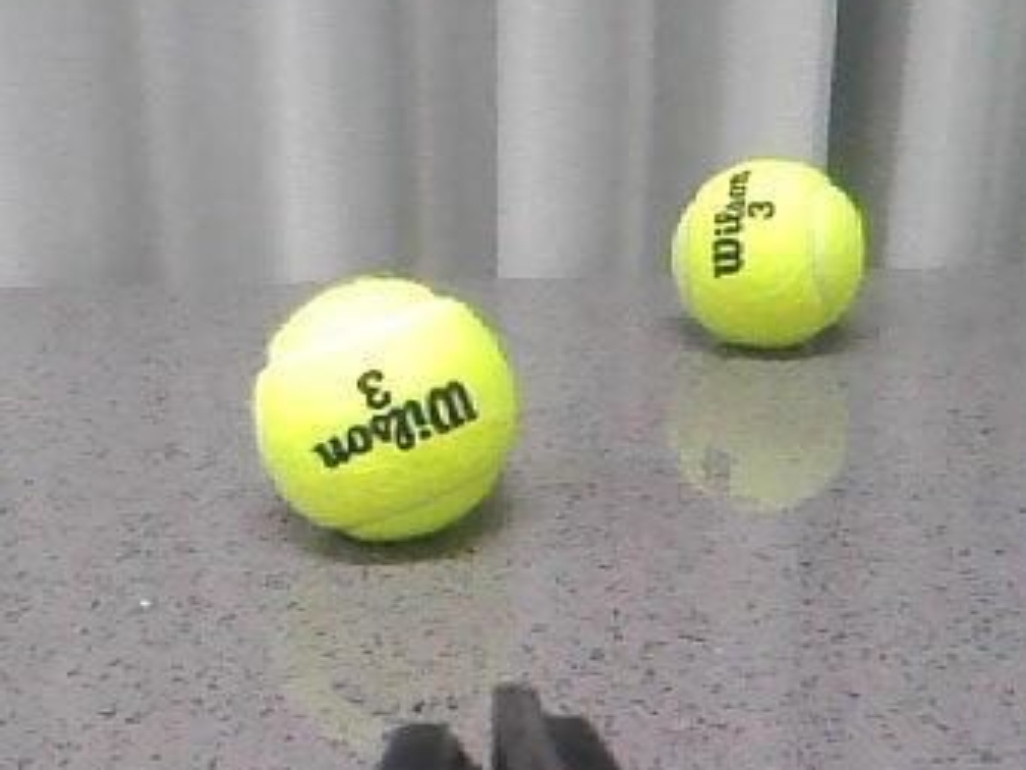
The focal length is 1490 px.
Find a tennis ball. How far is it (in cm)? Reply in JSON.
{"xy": [383, 392], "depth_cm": 36.5}
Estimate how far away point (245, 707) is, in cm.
32.1
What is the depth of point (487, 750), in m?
0.30
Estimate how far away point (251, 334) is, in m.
0.59
